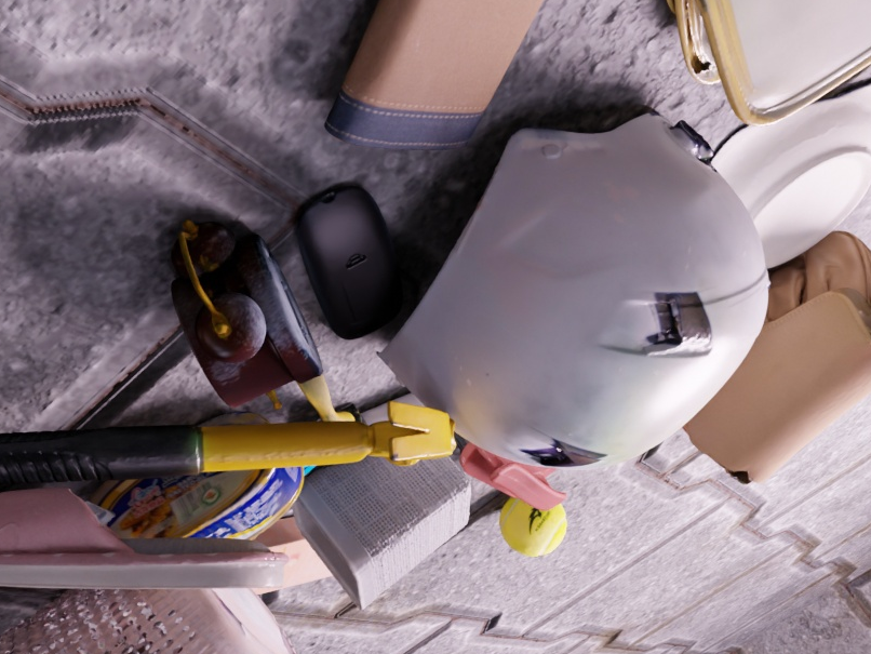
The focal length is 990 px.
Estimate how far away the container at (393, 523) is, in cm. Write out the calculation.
Edges: (323, 562), (450, 458)
Physical size across the view ≈ 12.6 cm
Size in pixels = √((450 - 323)² + (562 - 458)²) = 164 px
Distance from the camera = focal length · physical size / size in pixels = 990 · 12.6 / 164 = 76.1 cm
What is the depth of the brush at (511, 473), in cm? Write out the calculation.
Edges: (459, 461), (565, 496)
Physical size across the view ≈ 9.3 cm
Size in pixels = √((565 - 459)² + (496 - 461)²) = 112 px
Distance from the camera = focal length · physical size / size in pixels = 990 · 9.3 / 112 = 82.2 cm
